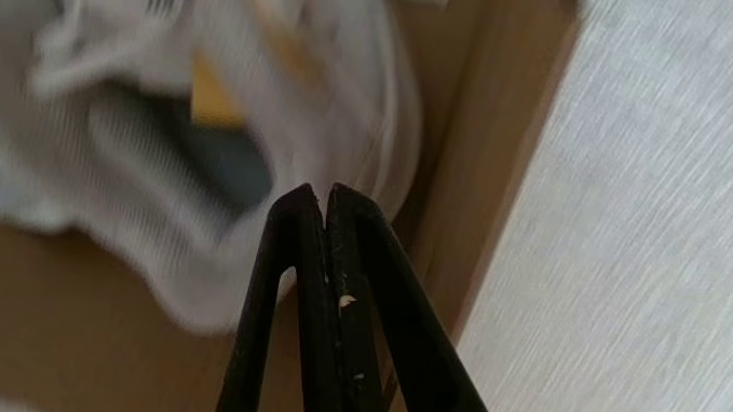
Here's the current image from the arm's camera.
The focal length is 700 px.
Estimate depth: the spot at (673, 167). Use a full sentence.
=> In this image, the depth of the spot at (673, 167) is roughly 0.252m.
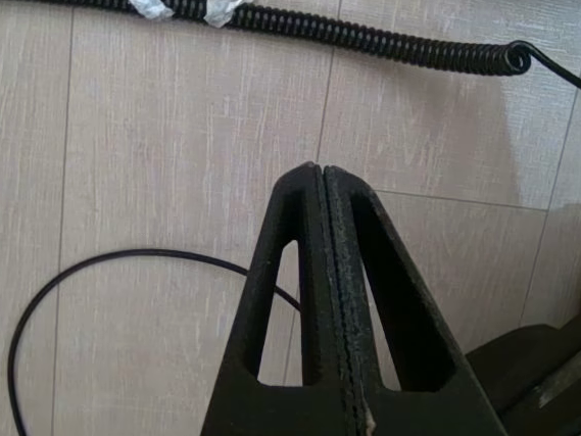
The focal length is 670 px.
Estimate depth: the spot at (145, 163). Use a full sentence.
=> In this image, the depth of the spot at (145, 163) is roughly 0.525m.
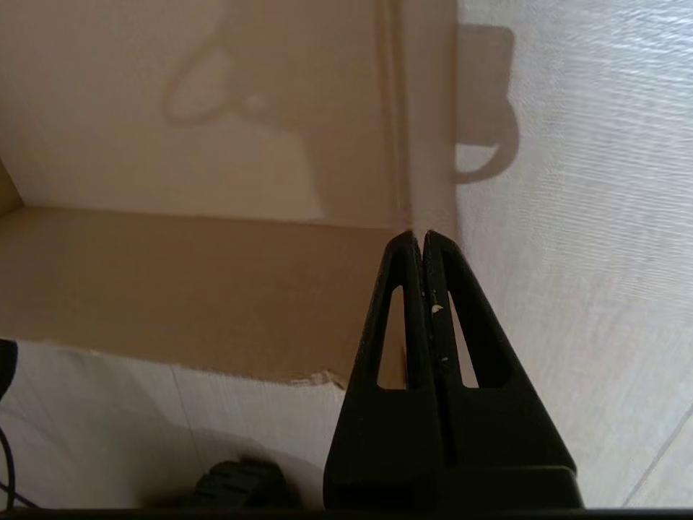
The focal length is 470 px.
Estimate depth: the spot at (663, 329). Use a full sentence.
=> In this image, the depth of the spot at (663, 329) is roughly 0.239m.
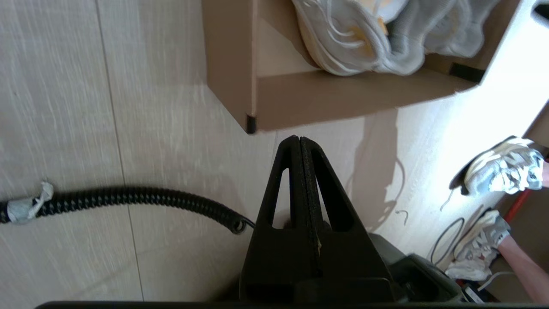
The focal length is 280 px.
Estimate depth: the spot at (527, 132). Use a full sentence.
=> In this image, the depth of the spot at (527, 132) is roughly 0.897m.
